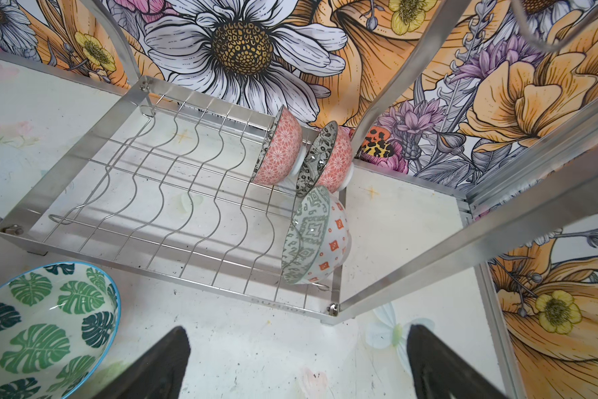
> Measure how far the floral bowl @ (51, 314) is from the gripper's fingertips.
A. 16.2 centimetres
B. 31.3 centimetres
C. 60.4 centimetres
B
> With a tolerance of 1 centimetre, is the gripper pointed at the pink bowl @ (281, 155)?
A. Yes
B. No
B
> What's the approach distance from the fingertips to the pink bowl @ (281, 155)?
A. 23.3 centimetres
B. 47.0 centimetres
A
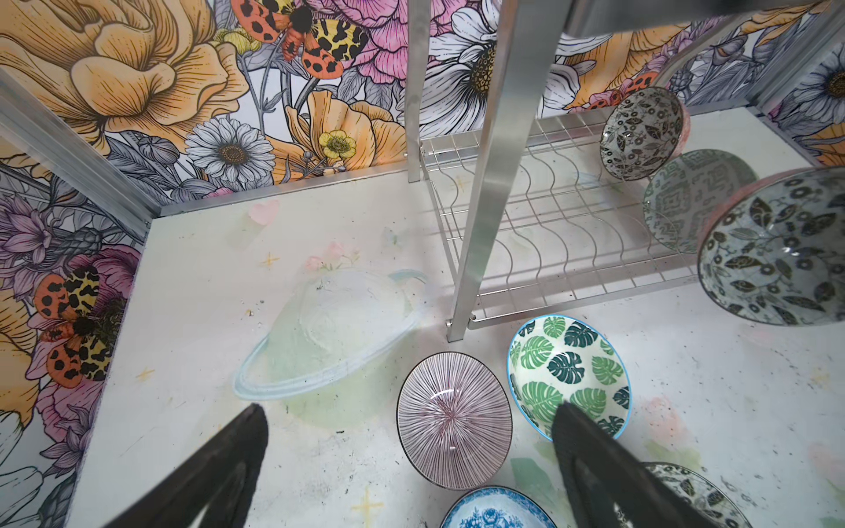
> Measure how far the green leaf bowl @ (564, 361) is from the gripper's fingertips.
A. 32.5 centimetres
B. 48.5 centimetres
A
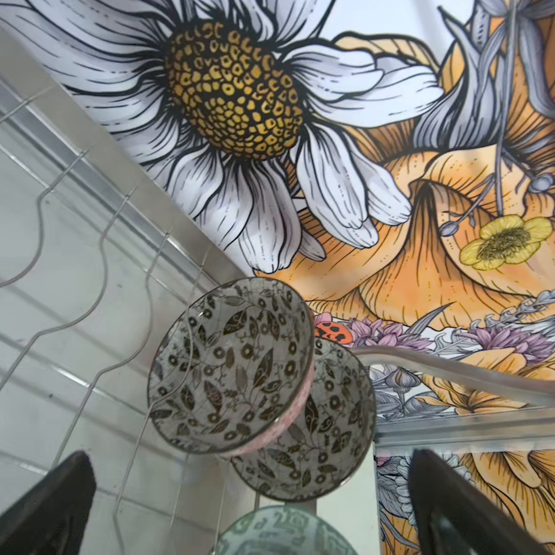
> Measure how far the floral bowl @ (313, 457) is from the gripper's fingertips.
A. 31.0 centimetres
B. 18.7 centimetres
B
